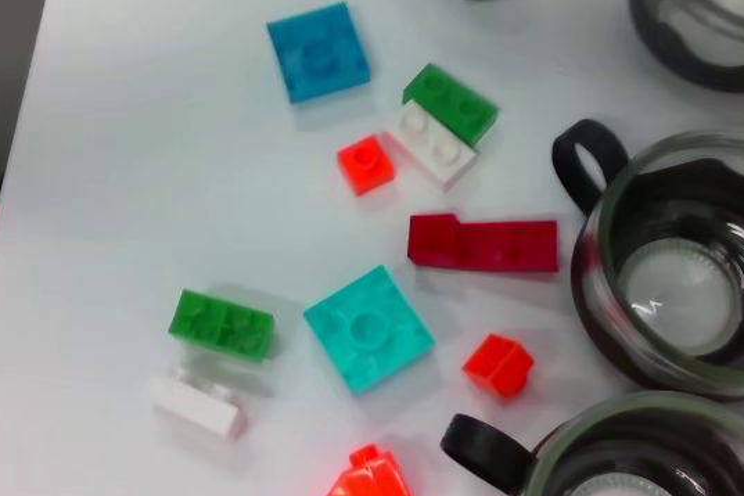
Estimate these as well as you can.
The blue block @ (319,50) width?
approximately 3.1 centimeters
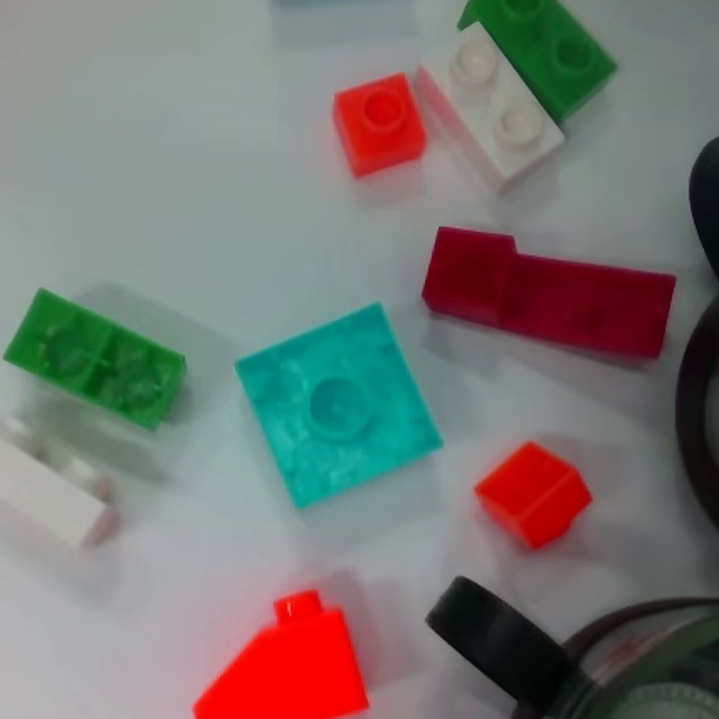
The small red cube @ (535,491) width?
approximately 1.7 centimeters
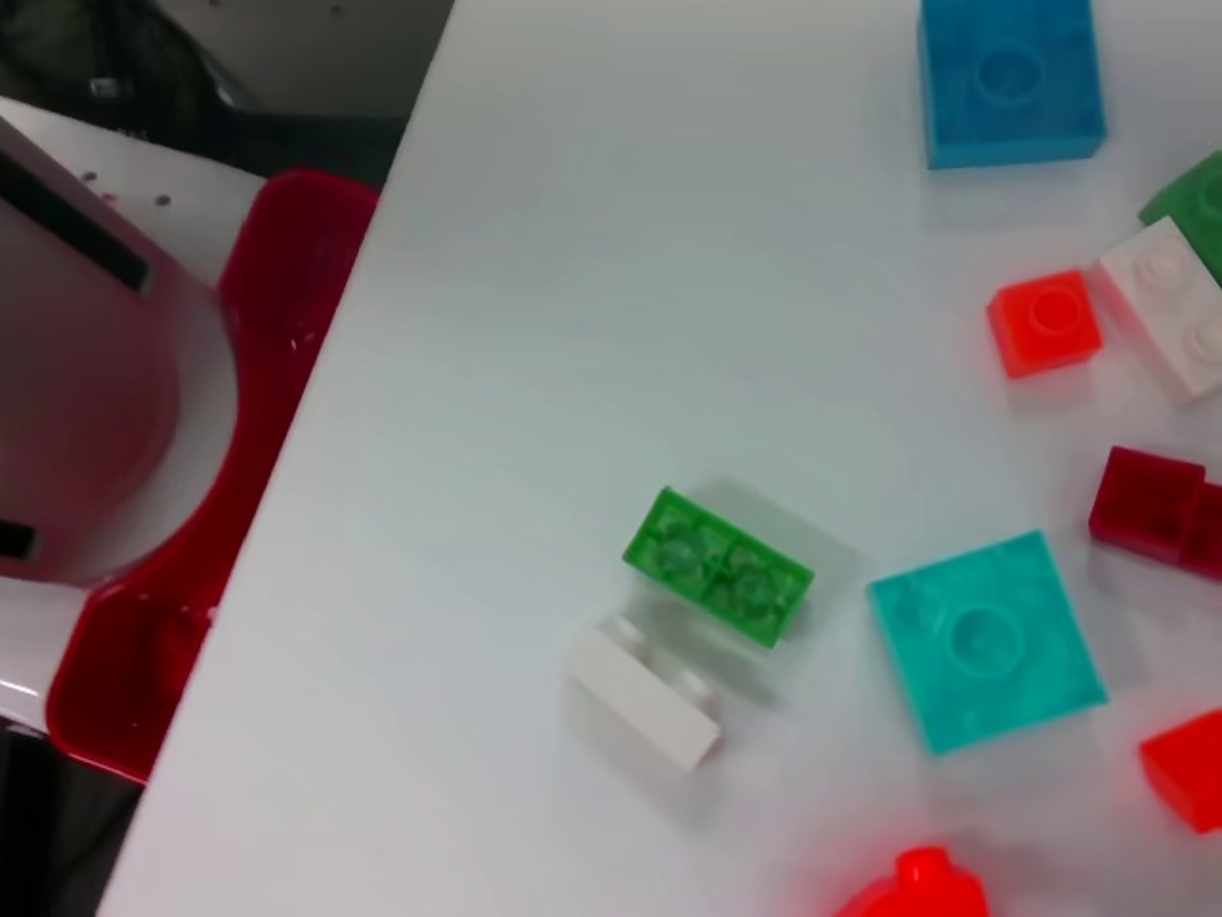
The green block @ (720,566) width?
approximately 1.6 centimeters
